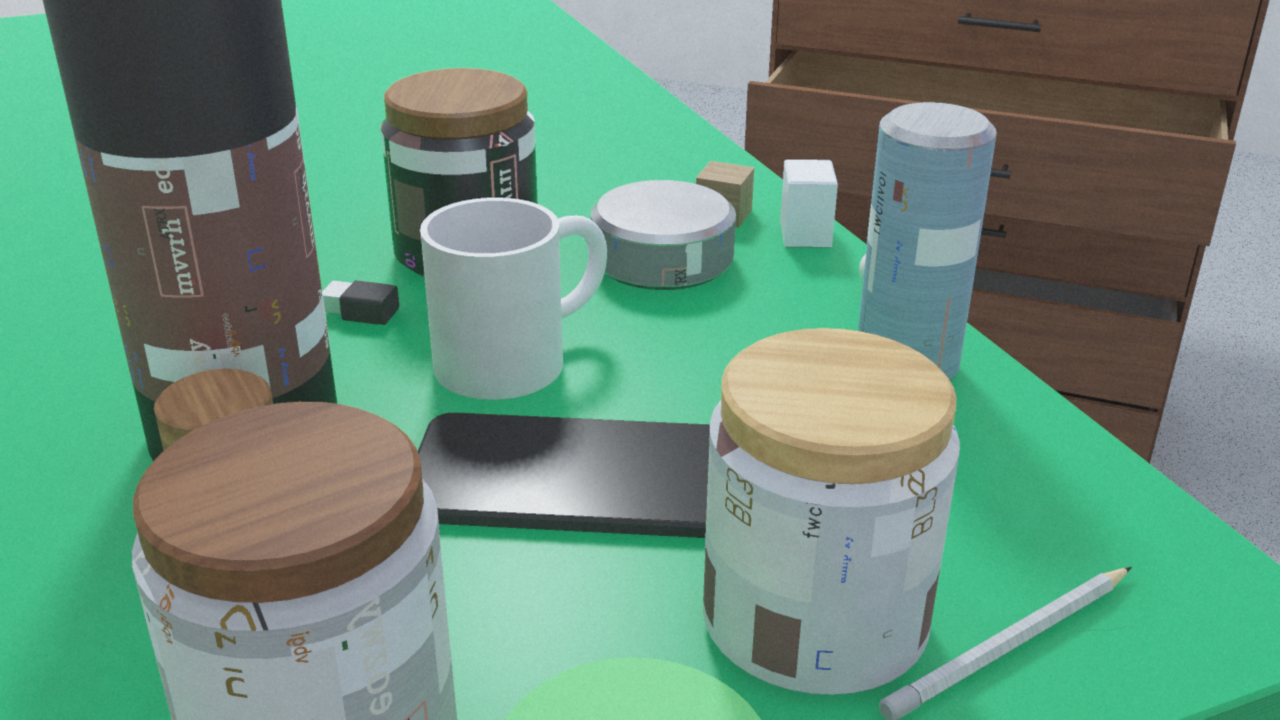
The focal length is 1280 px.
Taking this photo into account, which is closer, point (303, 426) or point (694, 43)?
point (303, 426)

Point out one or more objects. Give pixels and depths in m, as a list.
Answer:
- mug (501, 293): 0.601 m

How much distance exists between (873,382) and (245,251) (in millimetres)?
259

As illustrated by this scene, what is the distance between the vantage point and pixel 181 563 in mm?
343

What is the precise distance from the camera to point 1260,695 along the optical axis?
465mm

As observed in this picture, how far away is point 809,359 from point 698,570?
116mm

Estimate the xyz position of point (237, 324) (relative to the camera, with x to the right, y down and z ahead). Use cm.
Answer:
(-16.8, -1.5, 53.2)

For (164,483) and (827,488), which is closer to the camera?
(164,483)

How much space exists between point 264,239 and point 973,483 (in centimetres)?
32.5

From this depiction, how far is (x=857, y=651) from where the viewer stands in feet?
1.460

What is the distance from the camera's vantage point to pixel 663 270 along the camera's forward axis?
2.360 ft

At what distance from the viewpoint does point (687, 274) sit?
2.372 ft

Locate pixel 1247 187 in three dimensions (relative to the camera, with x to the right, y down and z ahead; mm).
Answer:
(1545, -439, 3247)

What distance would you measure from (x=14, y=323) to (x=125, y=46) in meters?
0.288

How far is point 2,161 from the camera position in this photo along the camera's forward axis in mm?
889

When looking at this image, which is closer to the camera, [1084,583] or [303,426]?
[303,426]

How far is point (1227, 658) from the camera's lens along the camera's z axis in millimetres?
480

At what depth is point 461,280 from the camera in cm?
59.9
